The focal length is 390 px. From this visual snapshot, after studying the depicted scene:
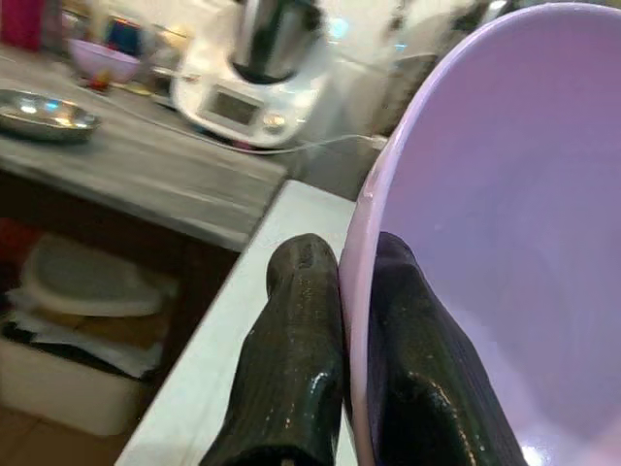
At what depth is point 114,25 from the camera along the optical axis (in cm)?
97.7

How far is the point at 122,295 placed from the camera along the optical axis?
0.877m

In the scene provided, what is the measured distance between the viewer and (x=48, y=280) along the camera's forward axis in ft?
2.794

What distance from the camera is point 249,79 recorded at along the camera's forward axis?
32.36 inches

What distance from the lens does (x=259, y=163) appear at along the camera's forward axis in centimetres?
74.7

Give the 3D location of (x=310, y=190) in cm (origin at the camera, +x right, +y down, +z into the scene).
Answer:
(0.4, -6.6, 73.1)

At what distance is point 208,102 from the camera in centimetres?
79.5

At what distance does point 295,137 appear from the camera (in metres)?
0.790

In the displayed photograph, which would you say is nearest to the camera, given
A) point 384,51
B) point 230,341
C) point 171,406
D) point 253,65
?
point 171,406

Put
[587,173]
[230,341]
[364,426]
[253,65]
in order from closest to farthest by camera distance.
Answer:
[364,426], [587,173], [230,341], [253,65]

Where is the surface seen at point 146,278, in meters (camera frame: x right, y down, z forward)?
(-0.392, 0.126, 0.953)

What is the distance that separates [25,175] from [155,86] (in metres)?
0.605

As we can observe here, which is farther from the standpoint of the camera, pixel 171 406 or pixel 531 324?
pixel 171 406

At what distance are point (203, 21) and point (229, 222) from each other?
753 millimetres

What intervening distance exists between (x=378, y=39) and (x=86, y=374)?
3.313 feet

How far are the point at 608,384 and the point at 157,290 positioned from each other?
3.037ft

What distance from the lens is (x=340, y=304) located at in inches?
2.74

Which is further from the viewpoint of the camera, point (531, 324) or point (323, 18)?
point (323, 18)

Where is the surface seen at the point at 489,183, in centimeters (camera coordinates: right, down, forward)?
(5.6, -1.3, 12.0)

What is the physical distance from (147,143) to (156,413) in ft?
1.632

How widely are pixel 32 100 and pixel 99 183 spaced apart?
7.98 inches

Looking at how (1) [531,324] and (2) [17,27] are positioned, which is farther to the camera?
(2) [17,27]

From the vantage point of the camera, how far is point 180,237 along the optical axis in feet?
1.426
